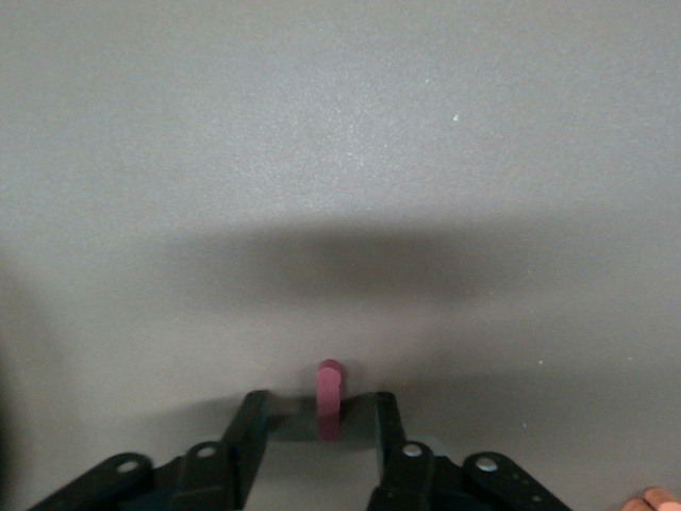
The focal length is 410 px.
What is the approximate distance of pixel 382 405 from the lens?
14.7 centimetres

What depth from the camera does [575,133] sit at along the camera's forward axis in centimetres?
13.8

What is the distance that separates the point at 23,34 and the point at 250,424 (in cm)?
15.4

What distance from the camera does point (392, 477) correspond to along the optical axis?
0.331ft

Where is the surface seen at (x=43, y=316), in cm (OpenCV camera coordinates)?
(-11.4, 2.1, 15.4)

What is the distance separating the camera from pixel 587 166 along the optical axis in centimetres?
14.0

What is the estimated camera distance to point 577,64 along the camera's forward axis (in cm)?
13.5

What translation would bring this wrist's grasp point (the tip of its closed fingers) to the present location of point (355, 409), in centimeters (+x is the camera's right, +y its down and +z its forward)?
(1.5, -0.6, -1.0)

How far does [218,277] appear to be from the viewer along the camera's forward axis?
15.0 cm

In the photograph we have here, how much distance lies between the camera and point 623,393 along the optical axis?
0.492 ft

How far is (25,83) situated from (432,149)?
0.471ft

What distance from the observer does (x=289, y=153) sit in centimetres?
14.3

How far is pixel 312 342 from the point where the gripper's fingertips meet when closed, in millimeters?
34

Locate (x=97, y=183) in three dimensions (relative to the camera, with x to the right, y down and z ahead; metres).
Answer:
(-0.088, -0.027, 0.147)

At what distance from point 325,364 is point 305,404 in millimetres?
18

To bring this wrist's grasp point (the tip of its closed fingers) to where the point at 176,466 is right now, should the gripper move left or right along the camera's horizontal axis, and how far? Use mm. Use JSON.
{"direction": "left", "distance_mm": 37}

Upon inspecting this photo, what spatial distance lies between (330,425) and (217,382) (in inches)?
1.79

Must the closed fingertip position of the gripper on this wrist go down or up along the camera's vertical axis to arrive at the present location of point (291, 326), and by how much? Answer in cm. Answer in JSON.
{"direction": "up", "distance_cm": 3.8}

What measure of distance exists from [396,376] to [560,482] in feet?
0.25

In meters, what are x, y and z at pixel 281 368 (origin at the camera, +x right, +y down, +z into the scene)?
(-0.023, 0.040, 0.154)

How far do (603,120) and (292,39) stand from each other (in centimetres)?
10.8

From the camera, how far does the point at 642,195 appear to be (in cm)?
14.0
